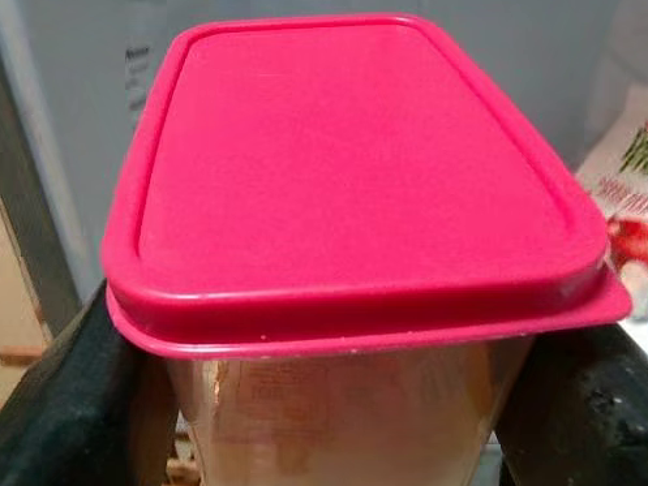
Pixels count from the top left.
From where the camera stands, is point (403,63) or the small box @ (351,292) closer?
small box @ (351,292)
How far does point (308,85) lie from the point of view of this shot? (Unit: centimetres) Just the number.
9.5
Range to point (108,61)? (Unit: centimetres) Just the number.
24.4
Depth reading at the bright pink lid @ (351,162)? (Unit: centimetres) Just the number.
7.5
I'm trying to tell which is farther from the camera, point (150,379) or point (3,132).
point (3,132)
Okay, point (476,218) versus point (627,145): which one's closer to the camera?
point (476,218)
